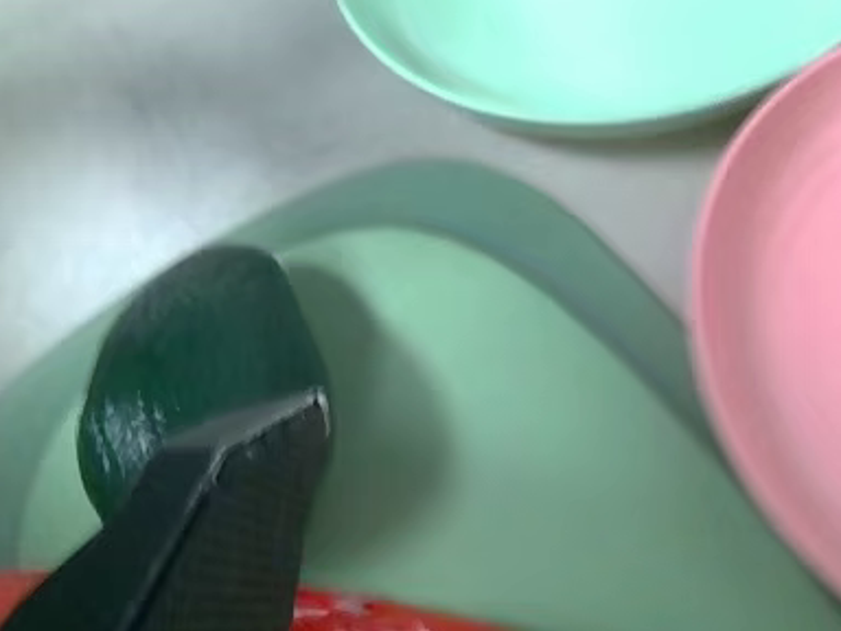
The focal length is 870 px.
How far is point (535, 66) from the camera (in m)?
0.27
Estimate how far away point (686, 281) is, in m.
0.23
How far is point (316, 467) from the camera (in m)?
0.10
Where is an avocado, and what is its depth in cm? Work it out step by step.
Position in the image: (209, 342)
Edge pixels: (78, 428), (296, 301)
Apparent size = √((296 − 78)² + (428 − 301)²) = 252 px
Actual size ≈ 5.6 cm
Distance = focal length × actual size / apparent size = 870 × 5.6 / 252 = 19.3 cm
